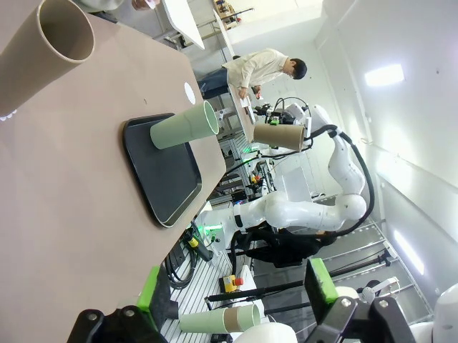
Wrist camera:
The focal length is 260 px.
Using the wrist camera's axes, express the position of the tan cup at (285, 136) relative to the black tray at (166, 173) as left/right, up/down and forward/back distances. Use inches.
13.5 inches right; 4.7 inches up; 5.8 inches forward

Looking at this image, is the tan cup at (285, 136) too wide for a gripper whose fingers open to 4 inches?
No

